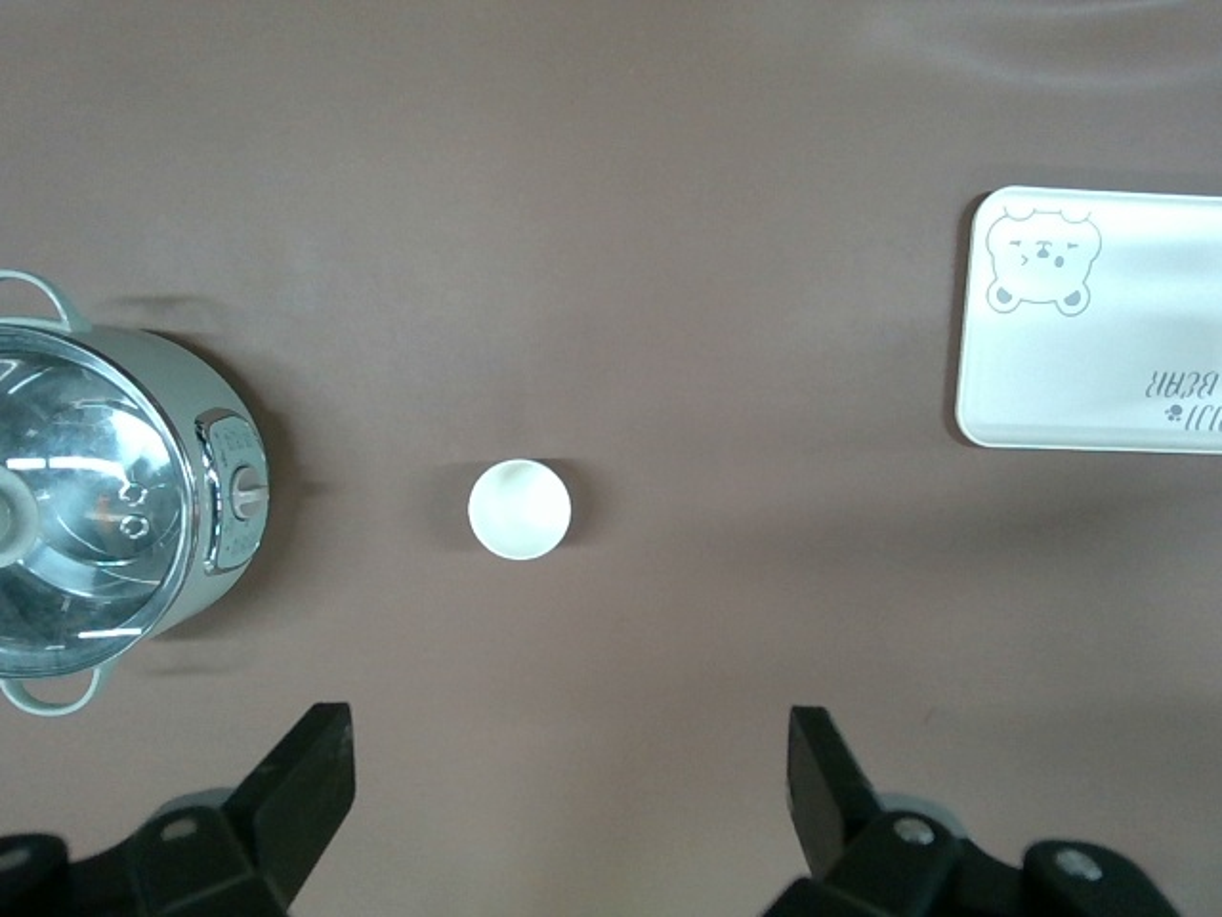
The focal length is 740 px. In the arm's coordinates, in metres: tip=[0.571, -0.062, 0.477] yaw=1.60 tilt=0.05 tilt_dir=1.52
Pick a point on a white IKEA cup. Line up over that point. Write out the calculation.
White IKEA cup: pixel (520, 507)
Going straight down, the gripper lands at: (579, 487)
Offset right in the image: about -0.044 m
Offset up in the image: about -0.004 m
Image right, in the arm's axes = (cos(yaw), sin(yaw)) = (cos(1.60), sin(1.60)) = (-0.029, 1.000)
Image up, in the arm's axes = (-sin(yaw), cos(yaw)) = (-1.000, -0.029)
Move = offset right * image right + offset up * image up = -0.044 * (-0.029, 1.000) + (-0.004) * (-1.000, -0.029) = (0.005, -0.044) m
Goal = tip + move = (0.571, -0.062) + (0.005, -0.044) = (0.576, -0.106) m
Distance to move = sqrt(0.005^2 + (-0.044)^2) = 0.044 m
Lined up before the move (within 0.02 m)? 0.044 >= 0.02, so no
